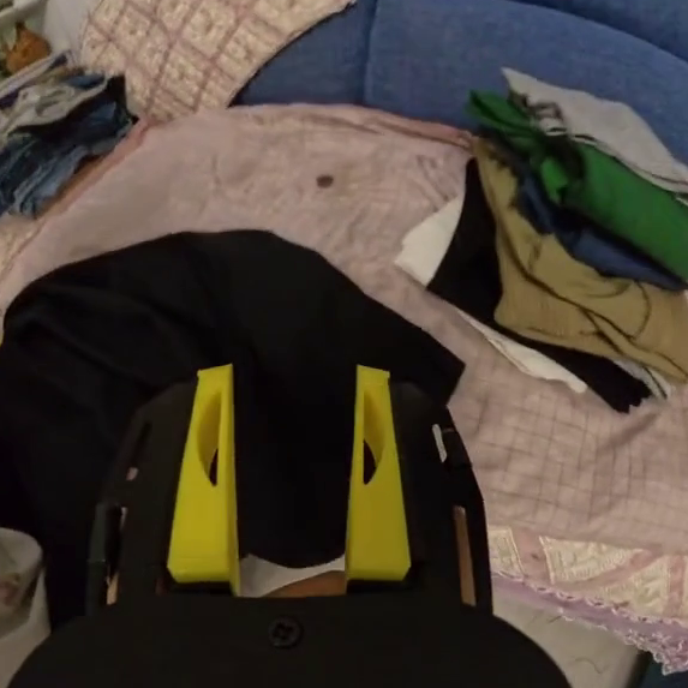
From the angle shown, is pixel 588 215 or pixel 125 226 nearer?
pixel 588 215

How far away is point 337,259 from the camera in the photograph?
1.709 feet

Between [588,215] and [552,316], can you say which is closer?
[588,215]

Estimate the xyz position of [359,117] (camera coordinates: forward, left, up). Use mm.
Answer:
(774, -51, 588)

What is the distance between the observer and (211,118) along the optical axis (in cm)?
88.5

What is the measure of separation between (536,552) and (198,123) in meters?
1.314

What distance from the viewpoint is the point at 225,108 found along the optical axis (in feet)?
2.886

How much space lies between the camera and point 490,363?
0.400 metres

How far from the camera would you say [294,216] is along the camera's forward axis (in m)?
0.596

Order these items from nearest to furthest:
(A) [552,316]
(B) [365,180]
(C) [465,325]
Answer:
(A) [552,316]
(C) [465,325]
(B) [365,180]

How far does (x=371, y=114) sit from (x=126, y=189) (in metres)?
0.680

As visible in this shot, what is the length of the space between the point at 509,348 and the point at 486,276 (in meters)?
0.095

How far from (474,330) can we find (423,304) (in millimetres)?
77

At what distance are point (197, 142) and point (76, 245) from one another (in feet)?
1.516

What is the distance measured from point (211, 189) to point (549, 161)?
0.652m

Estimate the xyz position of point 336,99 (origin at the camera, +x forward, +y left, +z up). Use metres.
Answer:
(0.809, 0.005, 0.680)

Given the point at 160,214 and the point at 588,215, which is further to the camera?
the point at 160,214

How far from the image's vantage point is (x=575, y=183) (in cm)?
26.5

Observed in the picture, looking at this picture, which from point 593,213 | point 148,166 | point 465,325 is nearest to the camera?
point 593,213

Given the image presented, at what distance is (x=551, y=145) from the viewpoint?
0.308 meters

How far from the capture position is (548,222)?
1.106ft

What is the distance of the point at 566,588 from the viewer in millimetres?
323

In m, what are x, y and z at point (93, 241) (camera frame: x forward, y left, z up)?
(0.635, 0.576, 0.255)
